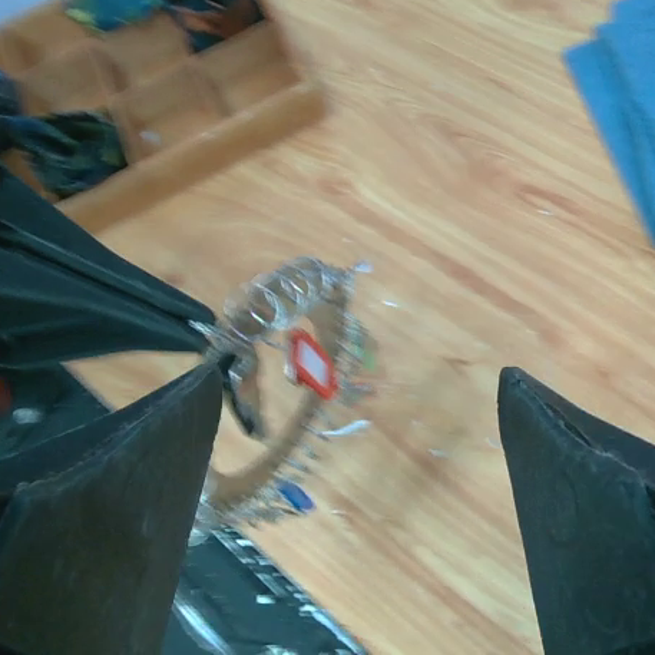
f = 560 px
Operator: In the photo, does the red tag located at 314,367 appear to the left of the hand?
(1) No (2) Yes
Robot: (2) Yes
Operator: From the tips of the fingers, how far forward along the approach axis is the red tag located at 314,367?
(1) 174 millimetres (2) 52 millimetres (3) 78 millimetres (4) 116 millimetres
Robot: (2) 52 millimetres
